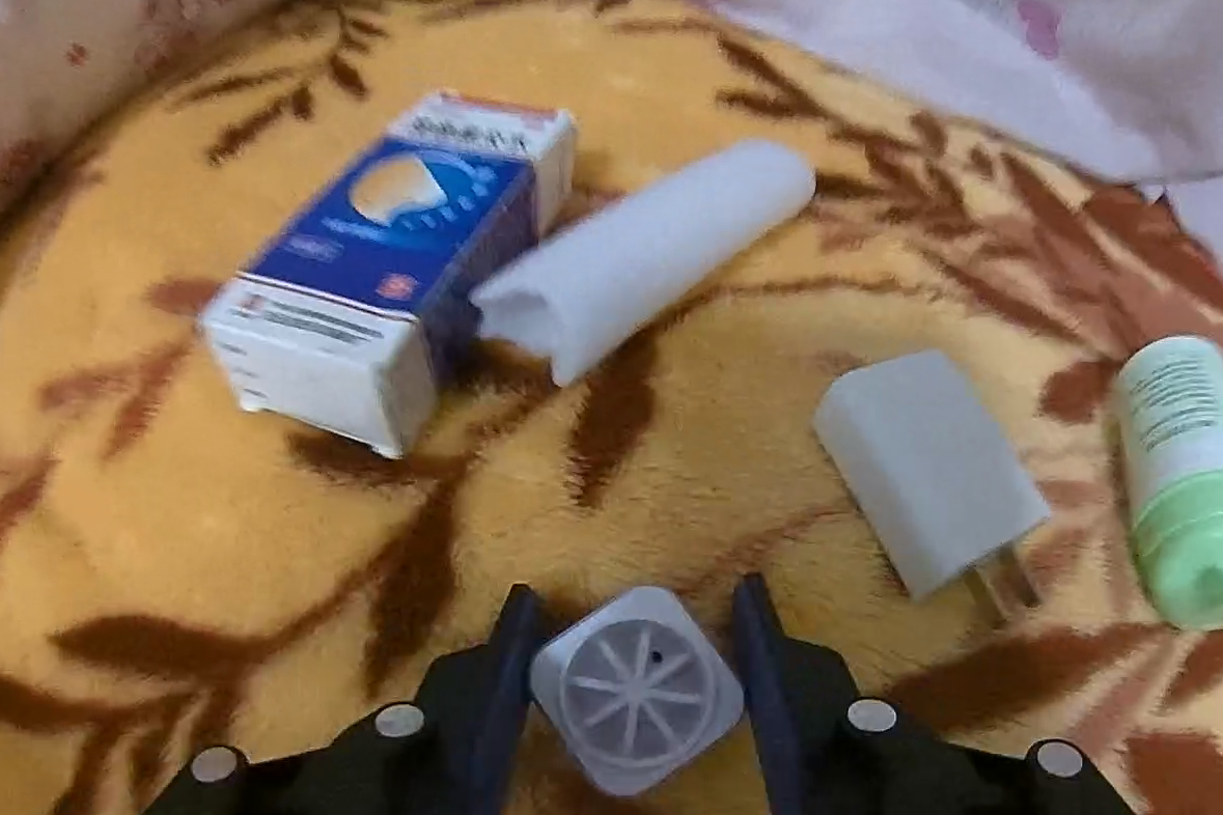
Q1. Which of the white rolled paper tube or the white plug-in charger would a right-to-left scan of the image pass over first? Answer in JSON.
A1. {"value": "the white plug-in charger"}

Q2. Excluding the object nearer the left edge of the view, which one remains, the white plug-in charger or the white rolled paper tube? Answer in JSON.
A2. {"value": "the white plug-in charger"}

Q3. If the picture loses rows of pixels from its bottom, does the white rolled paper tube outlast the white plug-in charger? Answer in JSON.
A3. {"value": "yes"}

